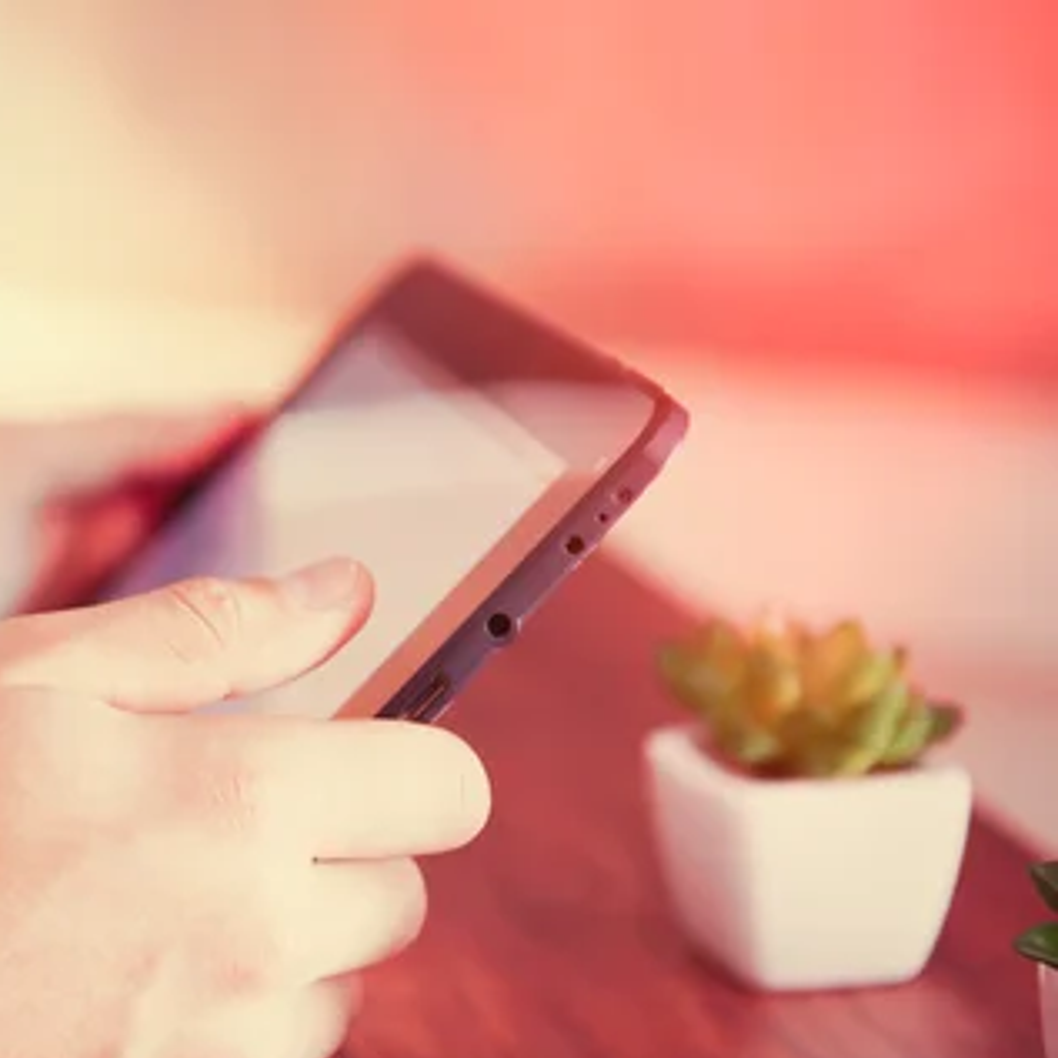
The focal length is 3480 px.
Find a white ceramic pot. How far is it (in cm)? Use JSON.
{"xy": [809, 866], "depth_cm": 84.1}
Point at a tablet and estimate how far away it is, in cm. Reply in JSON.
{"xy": [428, 478], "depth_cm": 88.4}
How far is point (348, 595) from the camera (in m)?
0.783
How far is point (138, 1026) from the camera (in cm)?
73.5
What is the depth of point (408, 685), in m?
0.777
